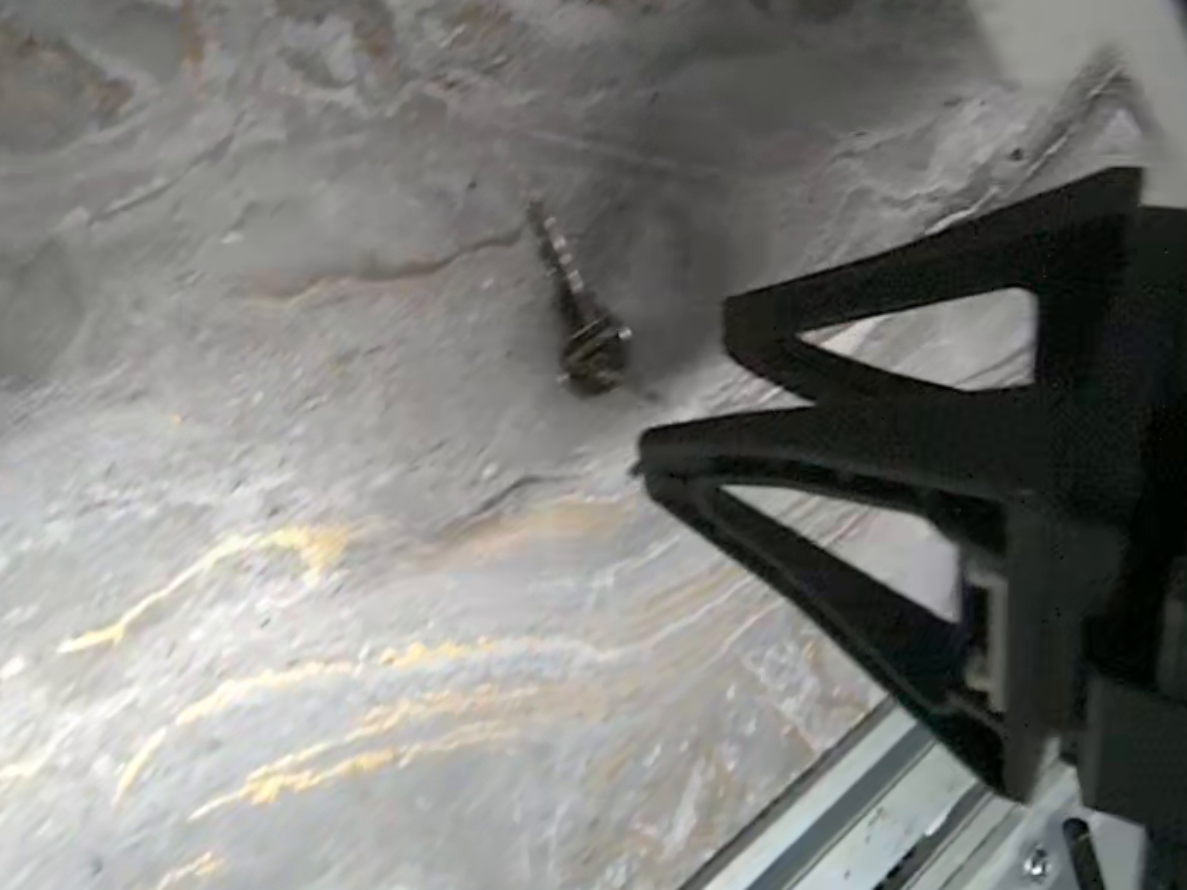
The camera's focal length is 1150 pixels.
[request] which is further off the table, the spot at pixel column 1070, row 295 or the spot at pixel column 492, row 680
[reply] The spot at pixel column 1070, row 295.
